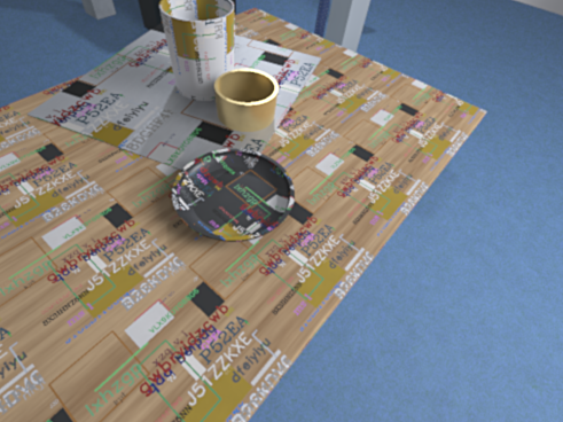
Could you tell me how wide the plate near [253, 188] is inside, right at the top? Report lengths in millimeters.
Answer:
135 millimeters
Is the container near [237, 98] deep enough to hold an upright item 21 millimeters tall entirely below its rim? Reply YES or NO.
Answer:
YES
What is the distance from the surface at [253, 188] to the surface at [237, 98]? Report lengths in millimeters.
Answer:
199 millimeters
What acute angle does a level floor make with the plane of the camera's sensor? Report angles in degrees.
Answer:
38°
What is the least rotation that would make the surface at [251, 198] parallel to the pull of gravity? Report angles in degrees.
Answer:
90°
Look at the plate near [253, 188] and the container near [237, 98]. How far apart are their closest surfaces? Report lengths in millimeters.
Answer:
57 millimeters
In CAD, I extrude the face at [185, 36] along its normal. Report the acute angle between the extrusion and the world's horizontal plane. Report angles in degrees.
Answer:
1°
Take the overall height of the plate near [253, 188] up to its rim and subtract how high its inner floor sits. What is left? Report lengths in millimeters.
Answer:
14 millimeters
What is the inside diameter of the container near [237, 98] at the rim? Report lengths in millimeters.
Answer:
84 millimeters
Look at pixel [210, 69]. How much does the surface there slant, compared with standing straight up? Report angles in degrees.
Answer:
2°
